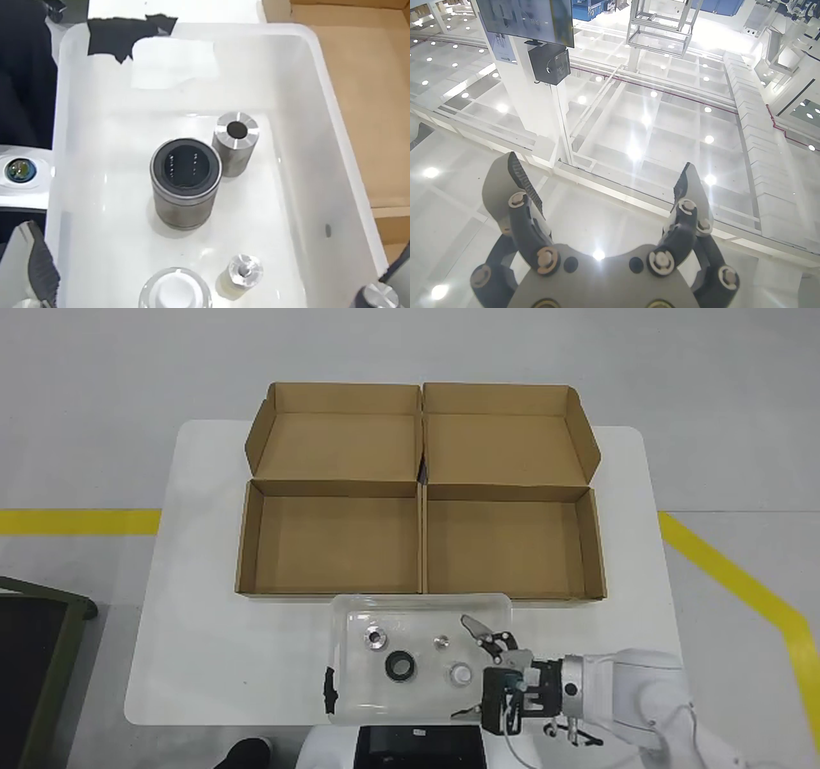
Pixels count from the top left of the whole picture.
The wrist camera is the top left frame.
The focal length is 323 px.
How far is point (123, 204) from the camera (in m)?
0.287
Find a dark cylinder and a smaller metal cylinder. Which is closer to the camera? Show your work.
Dark cylinder: pixel (186, 189), depth ≈ 22.4 cm
Smaller metal cylinder: pixel (235, 142), depth ≈ 26.3 cm
Comparison: 22.4 < 26.3
Answer: dark cylinder
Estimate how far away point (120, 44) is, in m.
0.248
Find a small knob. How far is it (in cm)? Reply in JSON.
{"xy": [242, 272], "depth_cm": 22.7}
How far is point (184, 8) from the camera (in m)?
0.396
